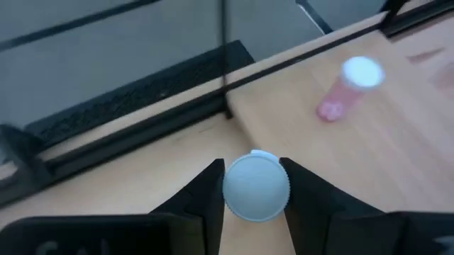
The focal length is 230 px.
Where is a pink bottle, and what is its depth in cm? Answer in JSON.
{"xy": [362, 76], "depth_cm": 15.8}
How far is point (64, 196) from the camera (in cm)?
22.4
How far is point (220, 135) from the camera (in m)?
0.254
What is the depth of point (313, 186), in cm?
7.5
